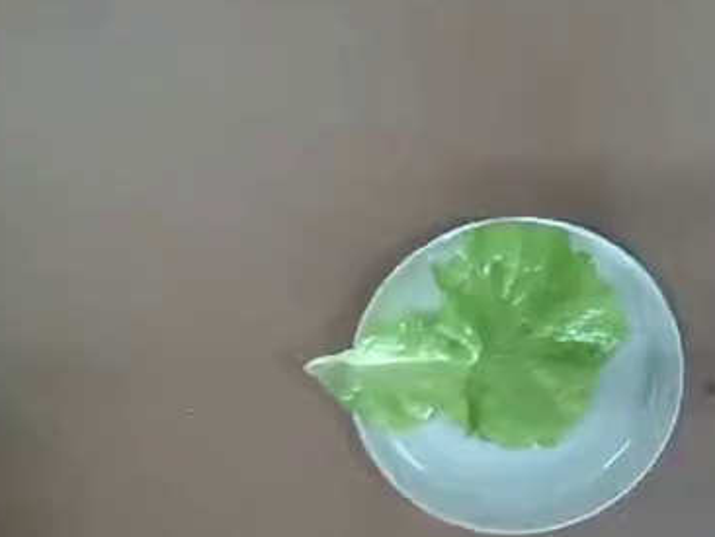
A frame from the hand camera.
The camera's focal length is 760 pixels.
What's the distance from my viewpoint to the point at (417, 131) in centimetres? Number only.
41.4

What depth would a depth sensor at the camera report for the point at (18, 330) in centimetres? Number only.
45.9

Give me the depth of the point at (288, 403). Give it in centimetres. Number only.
45.0

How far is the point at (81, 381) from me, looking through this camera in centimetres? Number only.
46.1

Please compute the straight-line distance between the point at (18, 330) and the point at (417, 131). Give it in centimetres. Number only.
25.6

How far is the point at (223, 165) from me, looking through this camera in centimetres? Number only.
42.9

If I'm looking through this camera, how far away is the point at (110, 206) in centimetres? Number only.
44.0

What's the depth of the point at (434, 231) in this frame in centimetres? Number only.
42.2

